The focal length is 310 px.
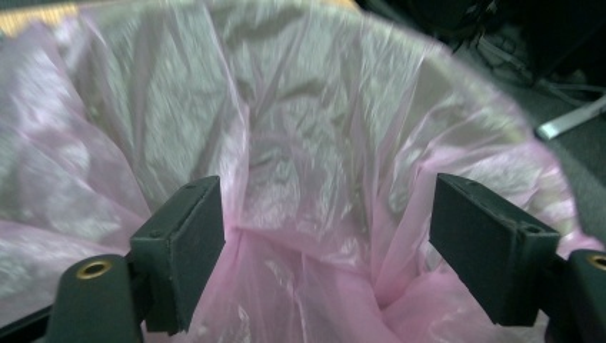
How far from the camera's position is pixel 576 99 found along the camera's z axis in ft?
5.051

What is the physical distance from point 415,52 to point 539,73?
1.673 m

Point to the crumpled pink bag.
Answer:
[300,143]

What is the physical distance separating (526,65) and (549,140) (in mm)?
451

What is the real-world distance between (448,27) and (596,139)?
2.881 ft

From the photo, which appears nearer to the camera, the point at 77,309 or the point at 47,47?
the point at 77,309

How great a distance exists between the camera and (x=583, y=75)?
1.593 meters

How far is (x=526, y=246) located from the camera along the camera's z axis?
0.208 ft

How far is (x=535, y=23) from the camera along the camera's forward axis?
1.527 metres

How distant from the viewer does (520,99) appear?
1501 millimetres

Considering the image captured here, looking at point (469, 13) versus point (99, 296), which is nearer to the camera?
point (99, 296)

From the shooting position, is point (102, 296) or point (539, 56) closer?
point (102, 296)

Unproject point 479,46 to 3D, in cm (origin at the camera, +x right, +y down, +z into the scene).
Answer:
(95.2, -67.5, 164.8)

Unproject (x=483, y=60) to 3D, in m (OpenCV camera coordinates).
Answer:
(0.945, -0.580, 1.597)

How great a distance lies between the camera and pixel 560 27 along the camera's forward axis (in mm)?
1340

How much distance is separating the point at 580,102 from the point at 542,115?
24.6 centimetres

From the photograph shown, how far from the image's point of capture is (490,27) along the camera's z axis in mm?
1672

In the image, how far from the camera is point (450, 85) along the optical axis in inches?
5.32
